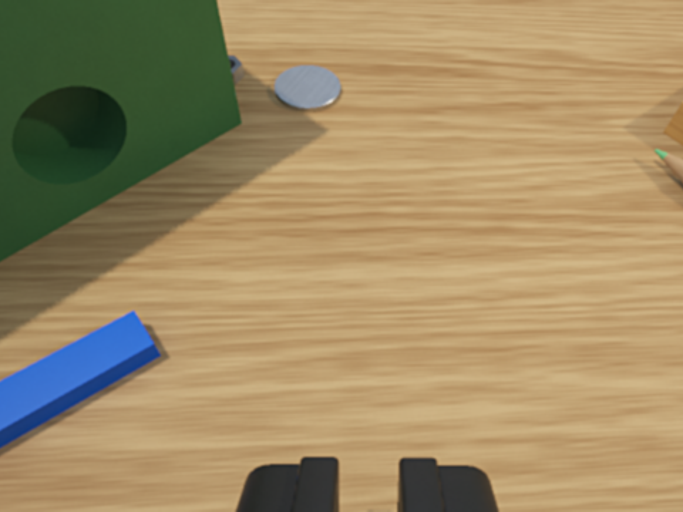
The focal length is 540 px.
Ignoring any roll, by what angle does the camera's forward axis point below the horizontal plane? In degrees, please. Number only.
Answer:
55
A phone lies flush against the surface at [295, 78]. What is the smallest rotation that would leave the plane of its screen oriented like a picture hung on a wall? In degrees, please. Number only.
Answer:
90
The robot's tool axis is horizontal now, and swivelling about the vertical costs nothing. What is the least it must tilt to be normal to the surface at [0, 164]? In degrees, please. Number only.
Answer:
0
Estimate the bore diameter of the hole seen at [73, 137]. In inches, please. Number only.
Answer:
1
